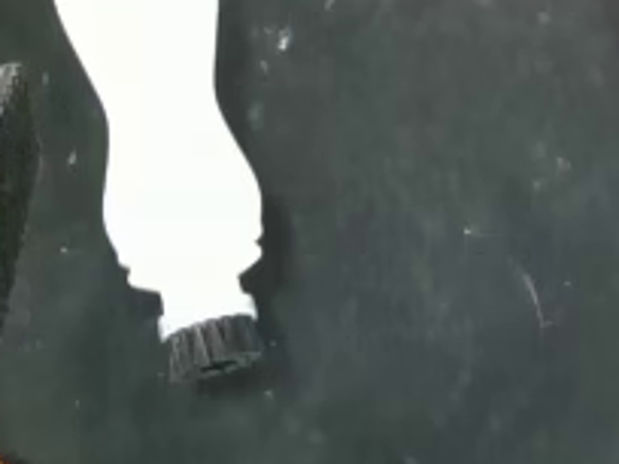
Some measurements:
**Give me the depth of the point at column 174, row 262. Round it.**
27 centimeters

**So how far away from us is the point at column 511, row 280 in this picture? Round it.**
31 centimeters

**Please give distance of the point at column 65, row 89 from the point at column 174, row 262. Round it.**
7 centimeters

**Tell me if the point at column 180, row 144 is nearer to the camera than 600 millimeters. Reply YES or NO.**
YES

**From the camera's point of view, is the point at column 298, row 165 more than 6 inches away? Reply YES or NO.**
YES

